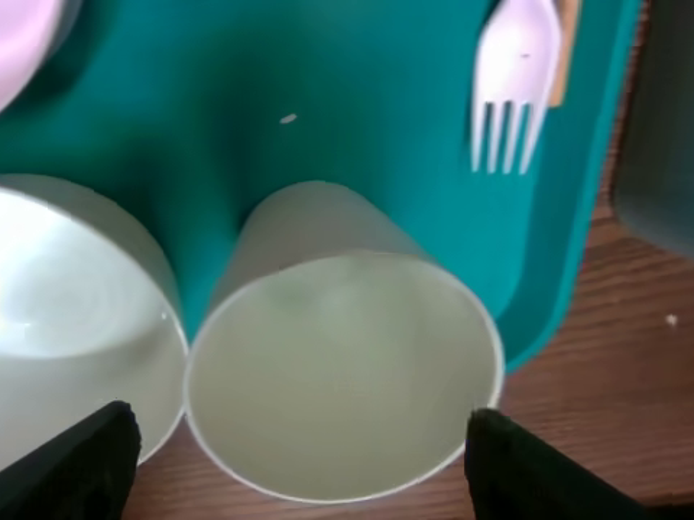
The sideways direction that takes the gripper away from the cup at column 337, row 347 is left.
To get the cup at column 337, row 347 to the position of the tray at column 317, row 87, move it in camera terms 8 millimeters left, 91 millimeters up and 10 millimeters back.
